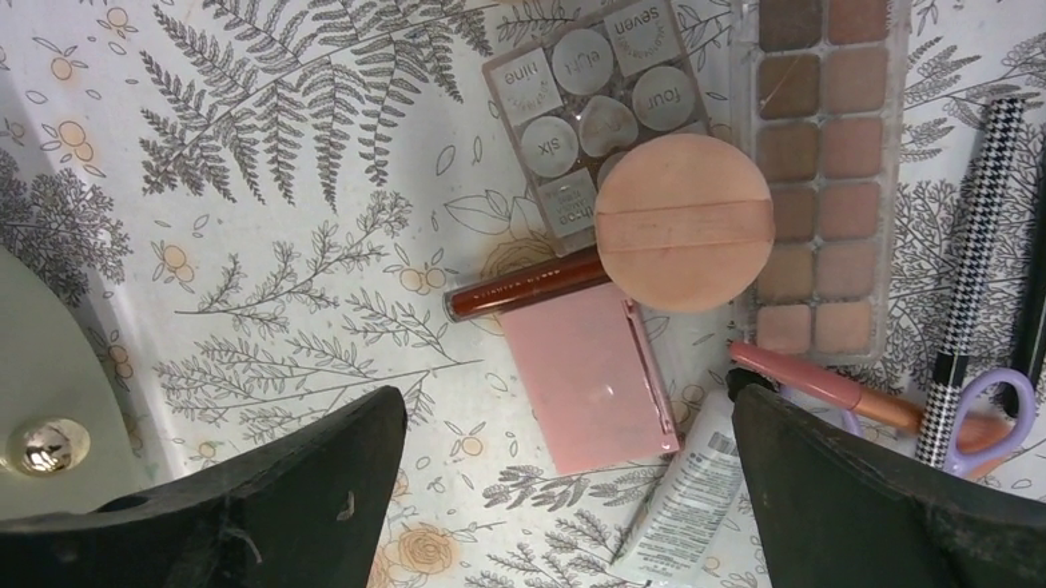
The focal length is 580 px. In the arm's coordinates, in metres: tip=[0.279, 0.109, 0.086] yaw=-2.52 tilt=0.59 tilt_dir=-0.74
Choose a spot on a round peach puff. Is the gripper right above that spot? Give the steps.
Round peach puff: at (684, 223)
Going straight down, the gripper lands at: (597, 320)
Offset right in the image: about 0.030 m
Offset up in the image: about 0.039 m
Image right, in the arm's axes = (cos(yaw), sin(yaw)) = (cos(-2.52), sin(-2.52)) = (-0.813, -0.582)
Image up, in the arm's axes = (-sin(yaw), cos(yaw)) = (0.582, -0.813)
Move = offset right * image right + offset up * image up = 0.030 * (-0.813, -0.582) + 0.039 * (0.582, -0.813) = (-0.002, -0.049) m
Goal = tip + move = (0.279, 0.109) + (-0.002, -0.049) = (0.277, 0.060) m
Length of the move = sqrt((-0.002)^2 + (-0.049)^2) = 0.049 m
Lined up (within 0.02 m)? 0.049 >= 0.02, so no
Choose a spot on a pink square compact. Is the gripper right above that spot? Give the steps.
Pink square compact: at (588, 382)
Going straight down, the gripper lands at: (597, 320)
Offset right in the image: about -0.003 m
Offset up in the image: about -0.025 m
Image right, in the arm's axes = (cos(yaw), sin(yaw)) = (cos(-2.52), sin(-2.52)) = (-0.813, -0.582)
Image up, in the arm's axes = (-sin(yaw), cos(yaw)) = (0.582, -0.813)
Move = offset right * image right + offset up * image up = -0.003 * (-0.813, -0.582) + (-0.025) * (0.582, -0.813) = (-0.012, 0.022) m
Goal = tip + move = (0.279, 0.109) + (-0.012, 0.022) = (0.267, 0.131) m
Length of the move = sqrt((-0.012)^2 + 0.022^2) = 0.025 m
Lined up (within 0.02 m)? 0.025 >= 0.02, so no
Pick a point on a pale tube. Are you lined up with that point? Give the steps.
Pale tube: at (688, 501)
Going straight down, the gripper lands at: (597, 320)
Offset right in the image: about 0.038 m
Offset up in the image: about -0.073 m
Image right, in the arm's axes = (cos(yaw), sin(yaw)) = (cos(-2.52), sin(-2.52)) = (-0.813, -0.582)
Image up, in the arm's axes = (-sin(yaw), cos(yaw)) = (0.582, -0.813)
Move = offset right * image right + offset up * image up = 0.038 * (-0.813, -0.582) + (-0.073) * (0.582, -0.813) = (-0.073, 0.037) m
Goal = tip + move = (0.279, 0.109) + (-0.073, 0.037) = (0.206, 0.146) m
Length of the move = sqrt((-0.073)^2 + 0.037^2) = 0.082 m
Lined up (within 0.02 m)? 0.082 >= 0.02, so no
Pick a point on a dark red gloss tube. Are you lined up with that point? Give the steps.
Dark red gloss tube: at (528, 283)
Going straight down, the gripper lands at: (597, 320)
Offset right in the image: about -0.026 m
Offset up in the image: about 0.014 m
Image right, in the arm's axes = (cos(yaw), sin(yaw)) = (cos(-2.52), sin(-2.52)) = (-0.813, -0.582)
Image up, in the arm's axes = (-sin(yaw), cos(yaw)) = (0.582, -0.813)
Move = offset right * image right + offset up * image up = -0.026 * (-0.813, -0.582) + 0.014 * (0.582, -0.813) = (0.029, 0.004) m
Goal = tip + move = (0.279, 0.109) + (0.029, 0.004) = (0.308, 0.113) m
Length of the move = sqrt(0.029^2 + 0.004^2) = 0.029 m
Lined up (within 0.02 m)? 0.029 >= 0.02, so no
